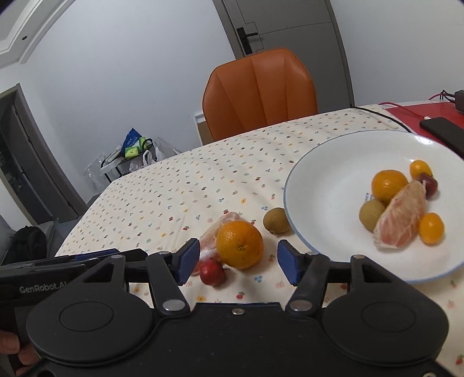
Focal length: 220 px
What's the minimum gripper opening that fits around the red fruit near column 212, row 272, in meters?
I'd say 0.023 m.
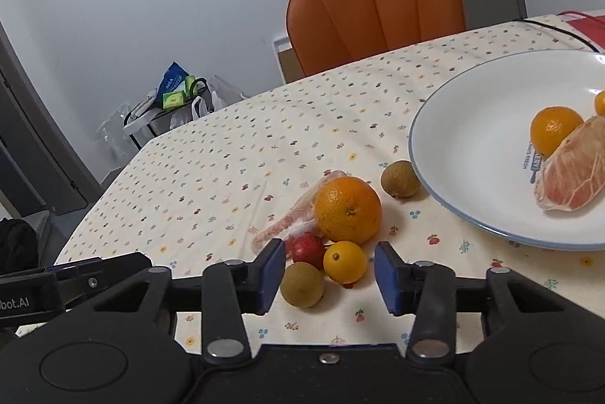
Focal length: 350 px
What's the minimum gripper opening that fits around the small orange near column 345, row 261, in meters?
I'd say 0.026 m.
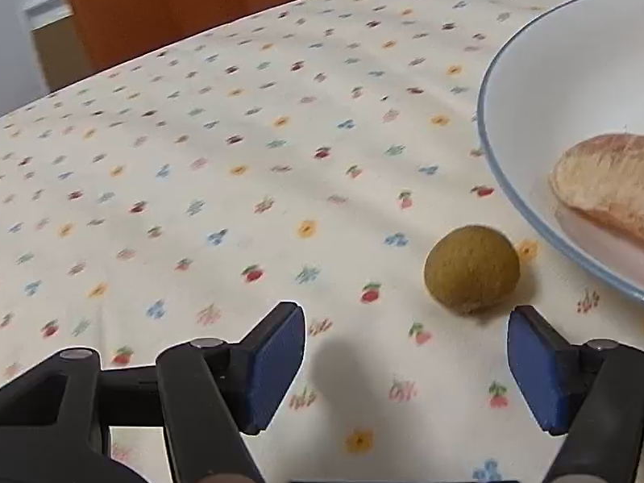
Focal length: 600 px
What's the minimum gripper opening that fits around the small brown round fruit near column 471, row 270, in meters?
I'd say 0.029 m.
